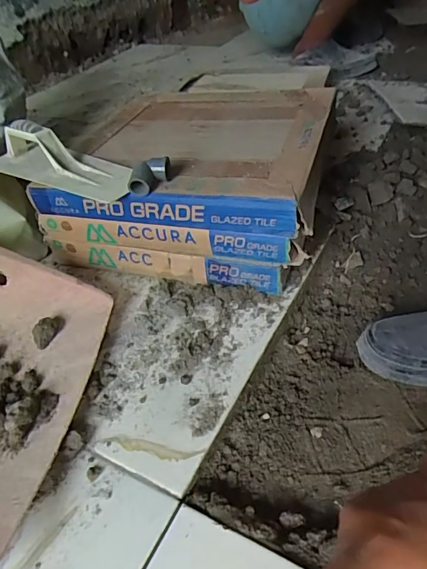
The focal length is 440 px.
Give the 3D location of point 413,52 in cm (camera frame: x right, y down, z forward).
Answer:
(64.6, -74.8, 142.0)

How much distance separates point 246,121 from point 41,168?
35.0cm

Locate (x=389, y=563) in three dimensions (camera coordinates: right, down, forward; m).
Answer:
(0.094, 0.149, 0.235)

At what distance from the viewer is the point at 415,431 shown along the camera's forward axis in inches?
19.75

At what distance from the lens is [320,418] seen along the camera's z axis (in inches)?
20.81

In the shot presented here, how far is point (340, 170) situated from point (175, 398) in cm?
59.8

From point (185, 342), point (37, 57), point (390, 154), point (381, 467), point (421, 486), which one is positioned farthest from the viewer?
point (37, 57)

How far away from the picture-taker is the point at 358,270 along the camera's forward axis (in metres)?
0.707

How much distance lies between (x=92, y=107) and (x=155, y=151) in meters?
0.858

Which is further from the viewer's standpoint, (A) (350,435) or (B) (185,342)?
(B) (185,342)

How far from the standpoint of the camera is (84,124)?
4.403 feet

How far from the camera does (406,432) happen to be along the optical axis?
502 mm

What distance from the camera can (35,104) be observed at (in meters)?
1.521

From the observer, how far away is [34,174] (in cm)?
67.9

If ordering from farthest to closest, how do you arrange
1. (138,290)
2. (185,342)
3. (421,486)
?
1. (138,290)
2. (185,342)
3. (421,486)

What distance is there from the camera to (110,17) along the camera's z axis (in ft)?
7.051

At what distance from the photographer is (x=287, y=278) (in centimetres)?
65.6

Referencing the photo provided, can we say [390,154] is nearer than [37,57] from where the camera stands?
Yes

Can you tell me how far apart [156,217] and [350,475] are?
0.404 m

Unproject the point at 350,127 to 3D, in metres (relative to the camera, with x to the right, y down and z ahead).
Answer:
(0.329, -0.378, 1.061)

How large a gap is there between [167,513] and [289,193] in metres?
0.381

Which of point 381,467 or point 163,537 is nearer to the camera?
point 163,537

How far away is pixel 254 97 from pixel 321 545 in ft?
2.402
